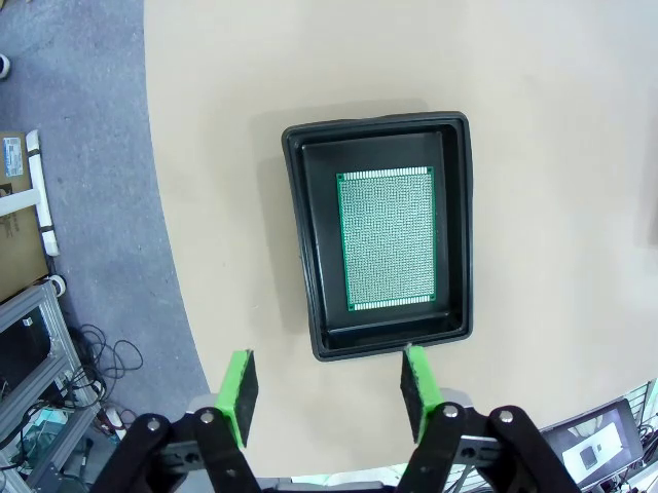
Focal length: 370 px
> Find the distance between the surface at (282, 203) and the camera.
11.6in
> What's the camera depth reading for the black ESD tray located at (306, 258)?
10.8in
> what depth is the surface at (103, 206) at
44.1in
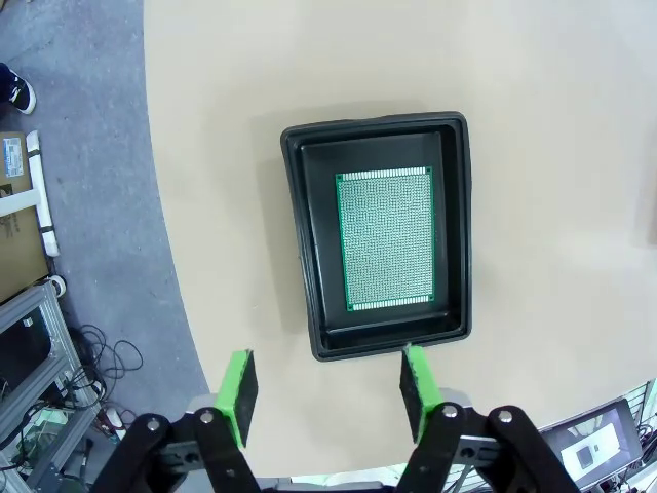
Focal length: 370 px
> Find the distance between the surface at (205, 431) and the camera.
3.9in
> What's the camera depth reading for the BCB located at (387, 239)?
12.0in
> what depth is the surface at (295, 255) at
12.1in
